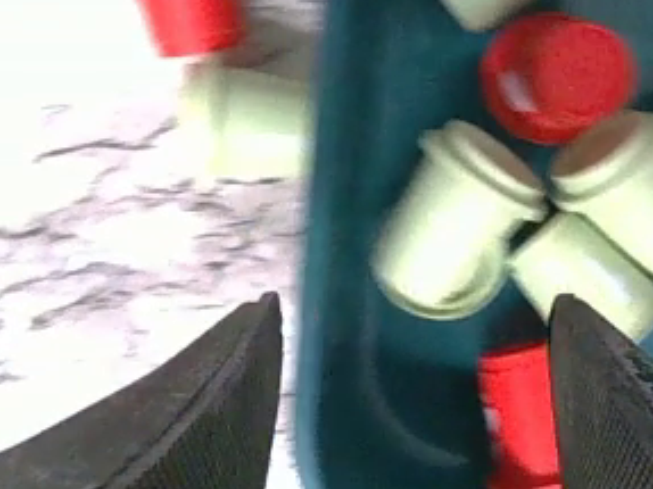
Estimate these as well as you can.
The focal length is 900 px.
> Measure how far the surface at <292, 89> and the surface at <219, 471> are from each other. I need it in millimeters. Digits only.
157
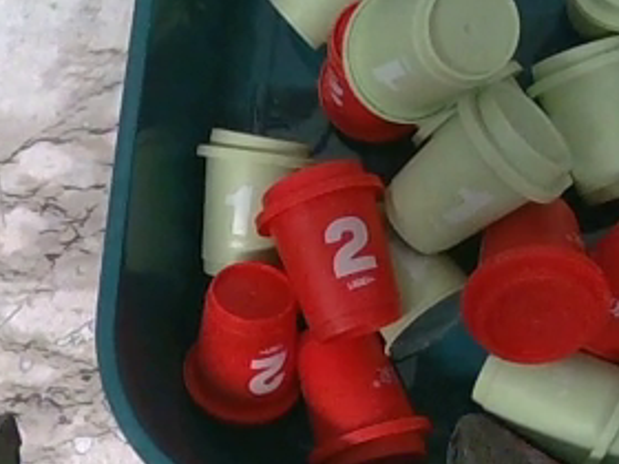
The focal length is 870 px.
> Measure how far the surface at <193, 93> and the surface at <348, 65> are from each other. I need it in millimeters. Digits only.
53
